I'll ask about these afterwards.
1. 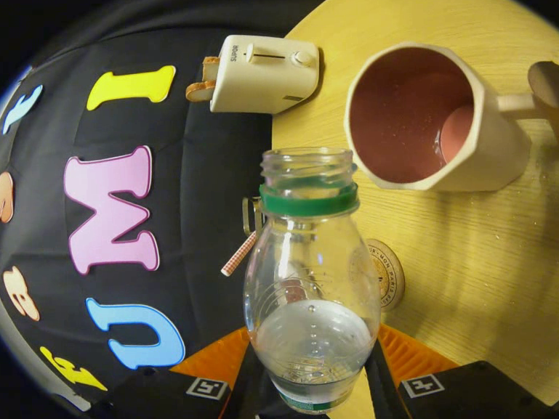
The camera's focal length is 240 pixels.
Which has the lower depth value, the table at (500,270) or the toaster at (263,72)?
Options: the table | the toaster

the table

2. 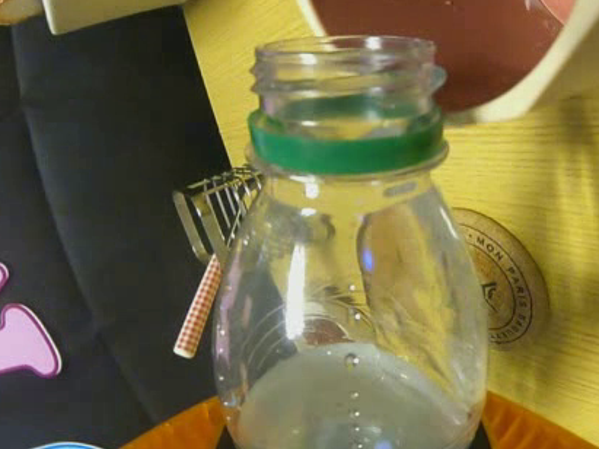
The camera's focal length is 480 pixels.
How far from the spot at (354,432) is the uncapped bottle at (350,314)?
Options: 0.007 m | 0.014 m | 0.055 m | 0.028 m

0.028 m

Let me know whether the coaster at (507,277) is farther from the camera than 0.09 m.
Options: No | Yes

Yes

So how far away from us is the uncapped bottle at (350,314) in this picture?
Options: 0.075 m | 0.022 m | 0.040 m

0.075 m

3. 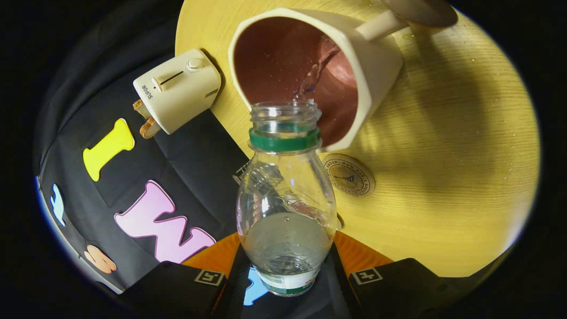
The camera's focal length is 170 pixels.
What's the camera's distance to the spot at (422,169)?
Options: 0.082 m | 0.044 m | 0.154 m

0.154 m

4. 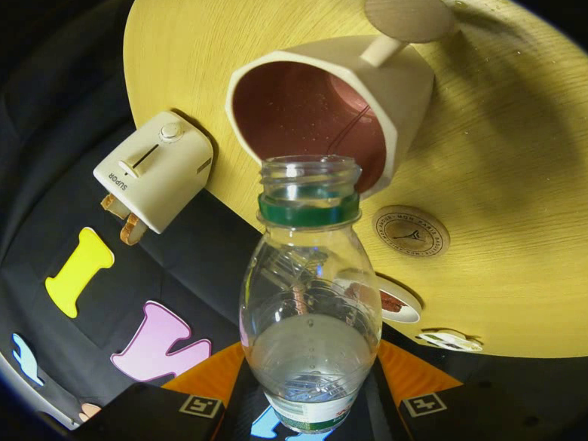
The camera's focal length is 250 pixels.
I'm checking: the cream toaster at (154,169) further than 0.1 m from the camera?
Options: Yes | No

Yes

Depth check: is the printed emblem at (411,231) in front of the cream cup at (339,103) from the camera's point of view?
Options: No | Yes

No

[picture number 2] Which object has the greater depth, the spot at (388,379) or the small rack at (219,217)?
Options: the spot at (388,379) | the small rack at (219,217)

the small rack at (219,217)

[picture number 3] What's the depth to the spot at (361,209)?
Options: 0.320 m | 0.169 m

0.320 m

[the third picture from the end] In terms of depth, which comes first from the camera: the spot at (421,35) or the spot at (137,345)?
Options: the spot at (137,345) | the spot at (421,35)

the spot at (421,35)

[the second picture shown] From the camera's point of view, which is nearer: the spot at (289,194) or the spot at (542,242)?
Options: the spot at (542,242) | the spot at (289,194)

the spot at (289,194)

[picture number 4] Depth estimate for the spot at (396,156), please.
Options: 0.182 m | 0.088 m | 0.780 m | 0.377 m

0.088 m

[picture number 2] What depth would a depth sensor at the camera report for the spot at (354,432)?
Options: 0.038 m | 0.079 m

0.079 m

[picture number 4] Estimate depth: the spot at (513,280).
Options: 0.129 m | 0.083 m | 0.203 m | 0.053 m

0.203 m

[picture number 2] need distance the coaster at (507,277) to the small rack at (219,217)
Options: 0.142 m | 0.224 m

0.224 m

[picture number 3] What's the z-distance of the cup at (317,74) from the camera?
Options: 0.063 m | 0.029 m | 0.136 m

0.136 m

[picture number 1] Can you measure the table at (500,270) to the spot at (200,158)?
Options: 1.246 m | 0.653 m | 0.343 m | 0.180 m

0.653 m

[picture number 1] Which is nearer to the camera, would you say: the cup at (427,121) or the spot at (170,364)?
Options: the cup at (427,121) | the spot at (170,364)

the cup at (427,121)

